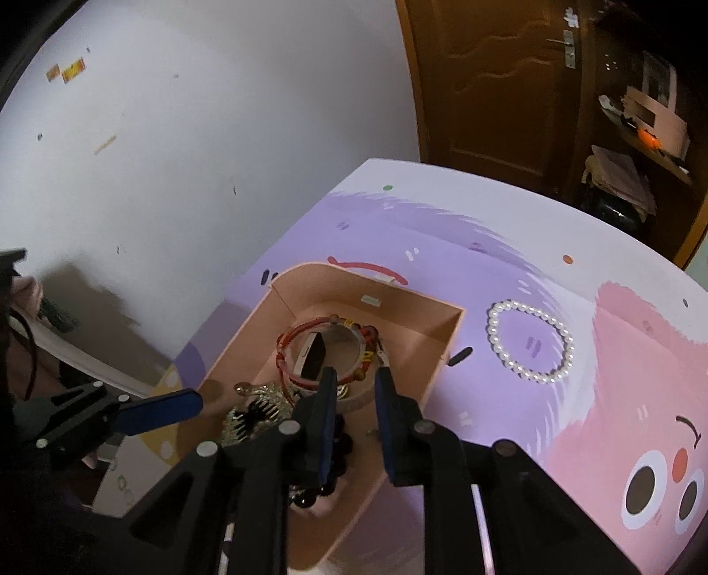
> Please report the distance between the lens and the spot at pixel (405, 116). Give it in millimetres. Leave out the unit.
1139
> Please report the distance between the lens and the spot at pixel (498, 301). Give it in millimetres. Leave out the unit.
201
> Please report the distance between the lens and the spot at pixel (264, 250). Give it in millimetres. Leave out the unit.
884
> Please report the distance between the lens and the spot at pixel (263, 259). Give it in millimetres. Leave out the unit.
288
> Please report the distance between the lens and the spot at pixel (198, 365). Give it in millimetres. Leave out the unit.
223
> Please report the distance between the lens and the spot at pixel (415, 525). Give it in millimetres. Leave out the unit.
123
